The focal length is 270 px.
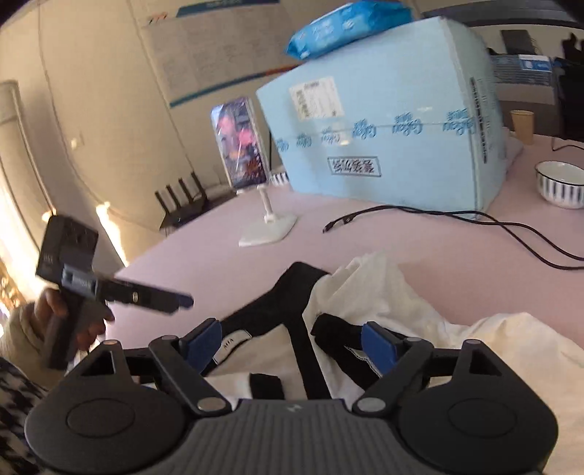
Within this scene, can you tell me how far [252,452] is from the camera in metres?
0.04

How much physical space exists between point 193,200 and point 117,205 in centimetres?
51.7

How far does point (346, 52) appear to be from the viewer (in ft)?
1.05

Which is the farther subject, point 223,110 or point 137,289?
point 223,110

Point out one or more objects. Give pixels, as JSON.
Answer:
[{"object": "black-striped white bowl", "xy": [560, 185]}]

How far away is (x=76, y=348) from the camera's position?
0.22m

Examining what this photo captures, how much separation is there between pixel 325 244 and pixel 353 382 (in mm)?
246

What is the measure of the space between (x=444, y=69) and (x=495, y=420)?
351mm

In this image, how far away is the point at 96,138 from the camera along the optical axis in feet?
4.07

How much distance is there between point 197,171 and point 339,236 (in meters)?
1.51

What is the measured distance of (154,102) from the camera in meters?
1.38

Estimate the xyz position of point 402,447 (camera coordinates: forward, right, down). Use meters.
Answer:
(0.040, 0.021, 0.036)

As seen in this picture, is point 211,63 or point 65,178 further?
point 211,63

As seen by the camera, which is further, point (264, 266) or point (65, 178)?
point (65, 178)

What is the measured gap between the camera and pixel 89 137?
121.1 cm

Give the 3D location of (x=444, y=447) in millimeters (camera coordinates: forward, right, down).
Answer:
(38, 30, 37)

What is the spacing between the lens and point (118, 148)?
134.0 centimetres

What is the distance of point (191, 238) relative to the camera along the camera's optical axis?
2.158 feet
